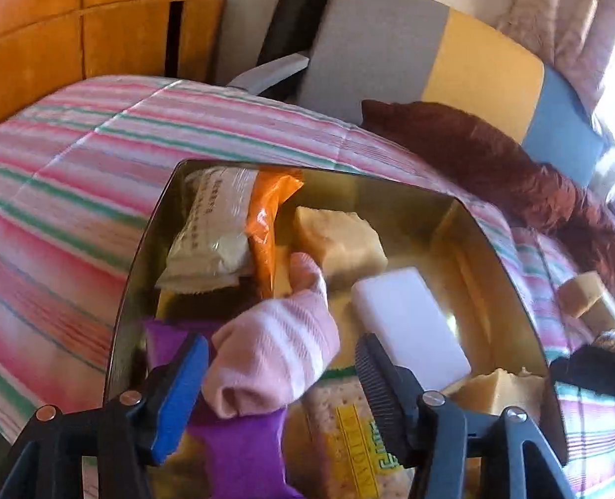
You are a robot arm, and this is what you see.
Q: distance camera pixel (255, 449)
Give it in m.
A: The range from the camera to pixel (255, 449) is 0.120 m.
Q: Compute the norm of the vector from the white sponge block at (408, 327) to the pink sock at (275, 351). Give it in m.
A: As the crow flies, the white sponge block at (408, 327) to the pink sock at (275, 351) is 0.103 m.
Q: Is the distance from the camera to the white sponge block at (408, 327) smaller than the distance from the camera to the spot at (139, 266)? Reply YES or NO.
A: NO
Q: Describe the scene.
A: A dark-rimmed container with a tan inside sits on a striped cloth, holding a pink striped bundle, a white block, pale tan chunks and several packets. Black gripper fingers with a blue part reach in from the bottom of the view. Behind it are a brown cloth, wooden panels and a grey, yellow and blue backrest or cushion.
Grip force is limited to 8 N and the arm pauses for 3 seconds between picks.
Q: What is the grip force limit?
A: The grip force limit is 8 N.
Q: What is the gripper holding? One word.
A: Nothing
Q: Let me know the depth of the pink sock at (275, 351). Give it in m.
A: The distance between the lens and the pink sock at (275, 351) is 0.137 m.
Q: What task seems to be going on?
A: The gripper seems to be picking items from, or placing them into, a container of mixed objects.
